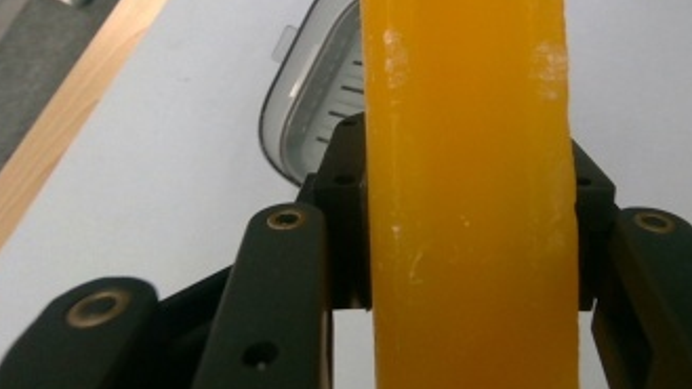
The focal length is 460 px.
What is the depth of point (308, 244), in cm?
7.1
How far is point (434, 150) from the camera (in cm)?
7.5
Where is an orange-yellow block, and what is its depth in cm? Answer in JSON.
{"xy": [472, 177], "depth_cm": 7.5}
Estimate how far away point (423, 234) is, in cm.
7.5
